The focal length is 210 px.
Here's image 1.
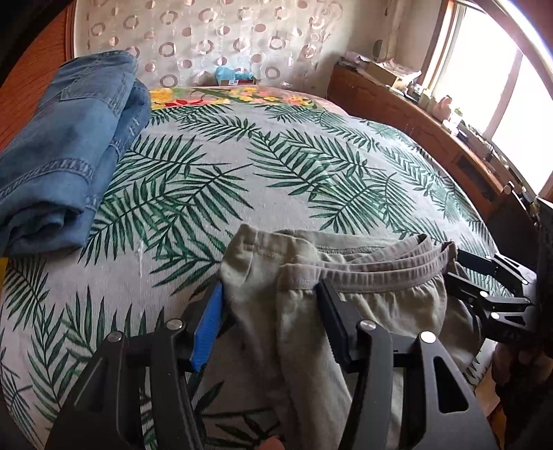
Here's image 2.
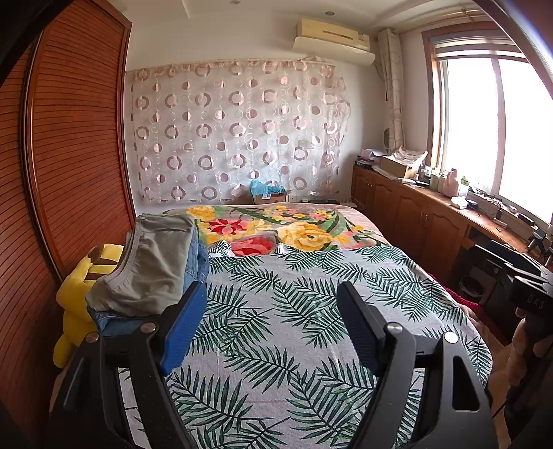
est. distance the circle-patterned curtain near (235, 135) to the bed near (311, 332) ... 198 cm
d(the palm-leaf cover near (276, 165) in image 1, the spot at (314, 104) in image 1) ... 117 cm
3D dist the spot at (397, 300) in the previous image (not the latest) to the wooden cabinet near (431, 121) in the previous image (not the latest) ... 149 cm
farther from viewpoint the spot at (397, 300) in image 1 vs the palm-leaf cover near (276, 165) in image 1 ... the palm-leaf cover near (276, 165) in image 1
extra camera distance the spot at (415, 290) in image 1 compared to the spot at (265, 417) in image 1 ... 4 cm
